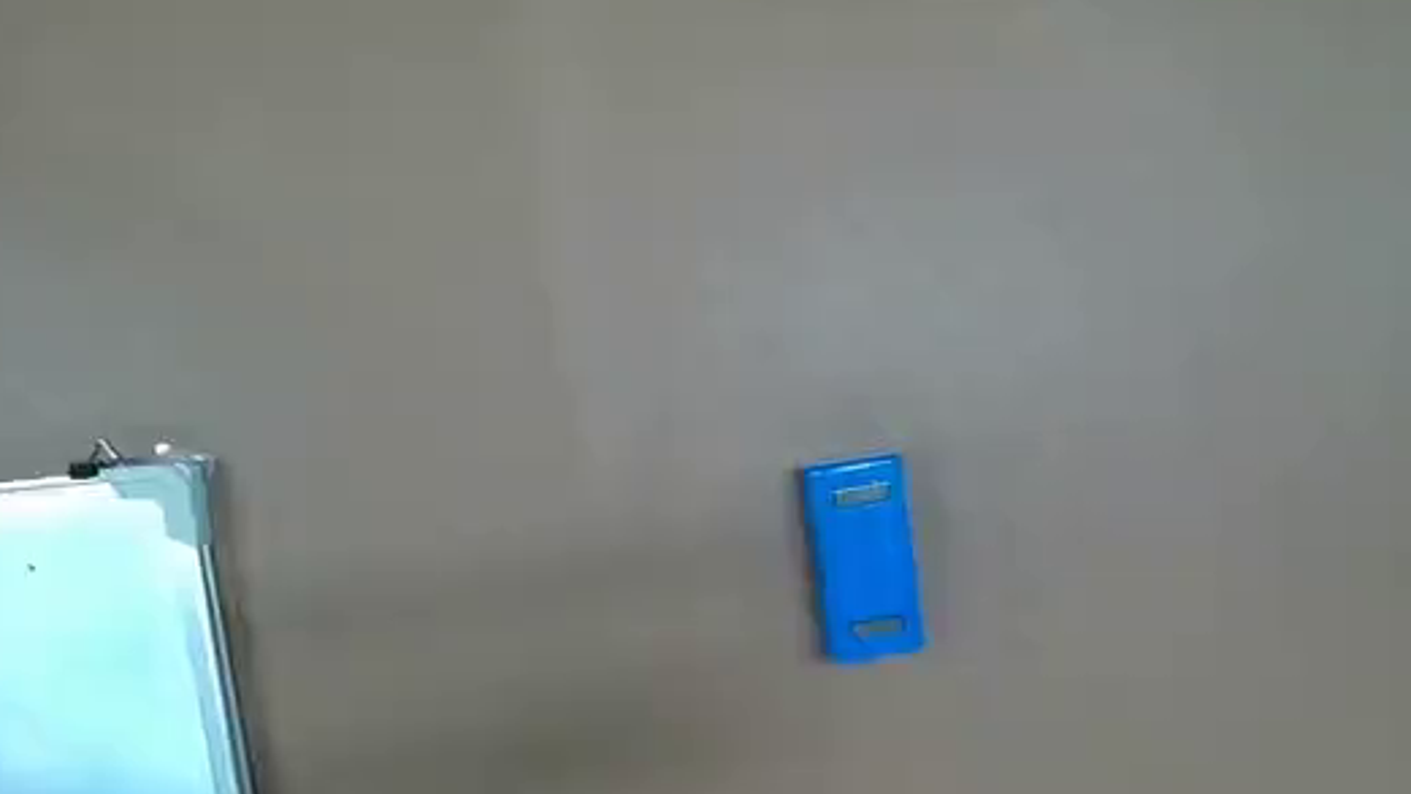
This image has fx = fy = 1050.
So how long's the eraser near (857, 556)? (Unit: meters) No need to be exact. 0.11 meters
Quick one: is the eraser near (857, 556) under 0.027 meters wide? nope
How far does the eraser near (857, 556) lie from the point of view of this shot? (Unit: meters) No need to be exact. 0.56 meters
